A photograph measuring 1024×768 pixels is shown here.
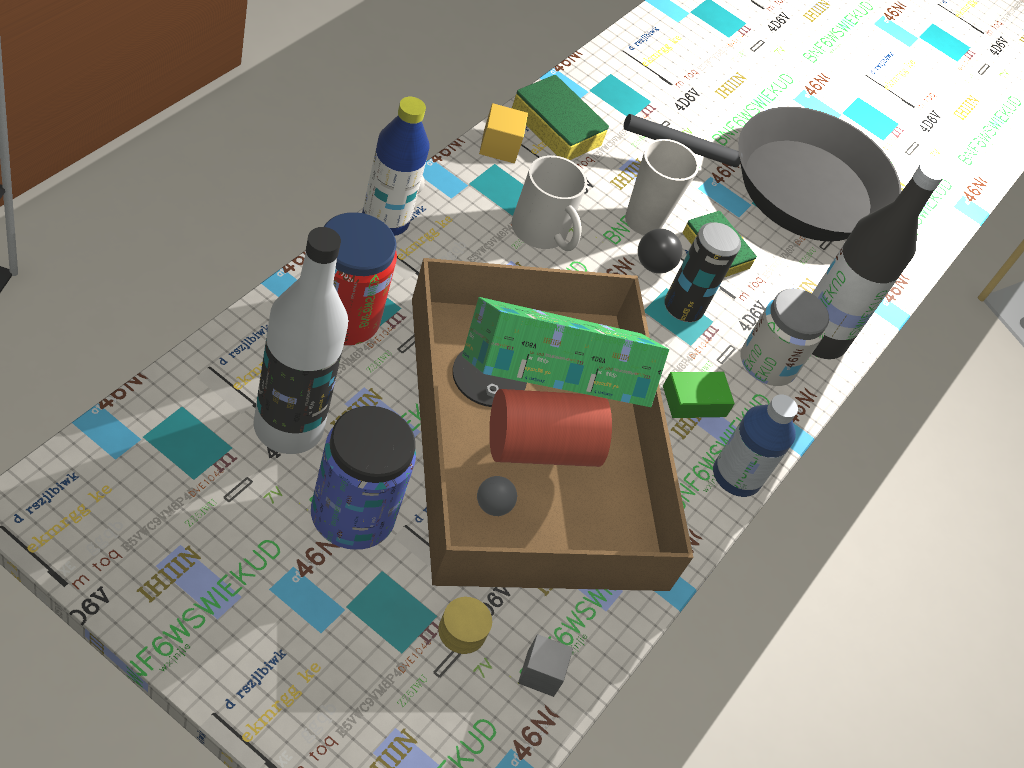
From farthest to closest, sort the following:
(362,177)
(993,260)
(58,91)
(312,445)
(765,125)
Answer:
(993,260), (362,177), (58,91), (765,125), (312,445)

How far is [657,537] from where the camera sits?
148.4 cm

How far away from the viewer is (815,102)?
79.52 inches

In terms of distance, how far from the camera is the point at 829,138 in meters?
1.945

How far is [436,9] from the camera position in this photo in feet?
10.001

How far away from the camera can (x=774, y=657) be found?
225.7cm

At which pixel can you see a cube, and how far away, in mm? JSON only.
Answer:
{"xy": [545, 665], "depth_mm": 1322}

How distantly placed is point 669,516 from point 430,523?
0.257 meters

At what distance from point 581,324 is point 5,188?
3.849 feet

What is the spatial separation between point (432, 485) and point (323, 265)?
29.5cm

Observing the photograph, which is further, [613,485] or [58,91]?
[58,91]

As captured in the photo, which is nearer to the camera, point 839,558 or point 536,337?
point 536,337

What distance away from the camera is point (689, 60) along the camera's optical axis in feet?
6.585

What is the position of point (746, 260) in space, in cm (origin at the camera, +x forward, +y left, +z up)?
(174.6, -30.3, 16.0)

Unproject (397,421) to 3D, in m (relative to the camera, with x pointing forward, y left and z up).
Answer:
(1.322, 0.112, -0.037)

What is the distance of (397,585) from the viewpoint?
1378 millimetres

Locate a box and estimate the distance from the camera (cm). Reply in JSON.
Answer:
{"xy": [564, 353], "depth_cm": 141.6}

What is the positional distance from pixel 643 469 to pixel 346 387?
0.348 metres

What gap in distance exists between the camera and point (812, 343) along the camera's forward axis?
159.6 cm
